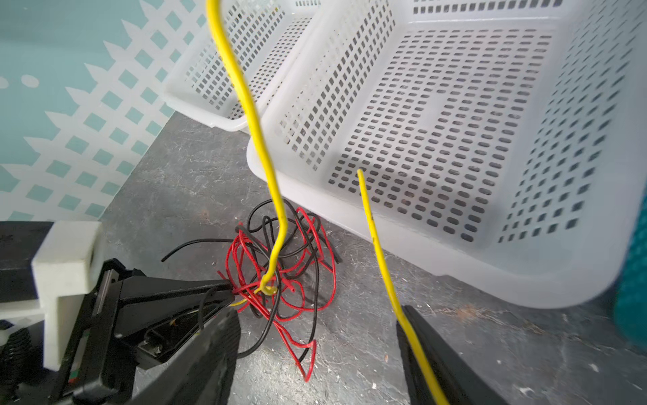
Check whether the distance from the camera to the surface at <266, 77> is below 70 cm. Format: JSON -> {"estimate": true}
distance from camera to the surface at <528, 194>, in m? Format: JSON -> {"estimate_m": 0.182}
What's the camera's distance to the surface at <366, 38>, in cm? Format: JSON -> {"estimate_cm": 32.1}
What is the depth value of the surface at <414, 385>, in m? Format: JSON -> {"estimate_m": 0.081}
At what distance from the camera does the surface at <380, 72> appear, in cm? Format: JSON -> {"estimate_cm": 34.1}
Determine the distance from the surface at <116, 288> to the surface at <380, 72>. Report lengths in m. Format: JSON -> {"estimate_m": 0.385}
